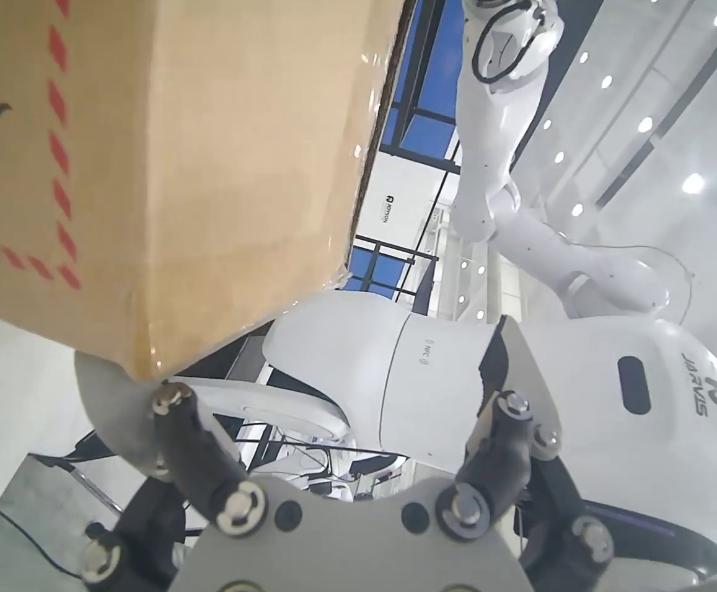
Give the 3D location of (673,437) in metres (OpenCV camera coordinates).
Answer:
(0.295, 0.131, 0.252)

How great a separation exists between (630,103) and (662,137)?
67.2 centimetres

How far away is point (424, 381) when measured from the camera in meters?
0.38

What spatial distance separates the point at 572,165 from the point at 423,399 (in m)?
5.62

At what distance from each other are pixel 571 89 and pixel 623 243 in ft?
7.54

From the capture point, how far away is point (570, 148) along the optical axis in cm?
444.9

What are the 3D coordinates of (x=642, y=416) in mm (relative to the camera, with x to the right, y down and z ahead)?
(284, 119, 278)

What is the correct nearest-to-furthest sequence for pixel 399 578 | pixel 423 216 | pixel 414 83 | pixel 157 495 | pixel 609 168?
pixel 399 578
pixel 157 495
pixel 414 83
pixel 423 216
pixel 609 168

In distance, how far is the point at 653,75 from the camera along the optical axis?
3.42m

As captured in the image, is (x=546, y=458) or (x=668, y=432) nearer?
(x=546, y=458)

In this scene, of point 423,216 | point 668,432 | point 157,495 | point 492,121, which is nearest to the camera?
point 157,495

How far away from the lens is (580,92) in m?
4.08

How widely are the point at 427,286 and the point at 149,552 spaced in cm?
165.2

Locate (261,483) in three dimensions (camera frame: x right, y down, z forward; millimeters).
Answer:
(-20, 39, 60)

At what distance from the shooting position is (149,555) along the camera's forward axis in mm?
61

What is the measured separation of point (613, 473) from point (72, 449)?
833mm

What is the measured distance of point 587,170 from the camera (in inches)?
171.56

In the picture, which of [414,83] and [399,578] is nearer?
[399,578]

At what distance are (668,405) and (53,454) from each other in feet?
2.92

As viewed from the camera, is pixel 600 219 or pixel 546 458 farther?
pixel 600 219

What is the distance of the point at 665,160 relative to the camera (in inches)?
137.93

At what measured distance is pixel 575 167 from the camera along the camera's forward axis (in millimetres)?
4439

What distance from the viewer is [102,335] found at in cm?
7.4
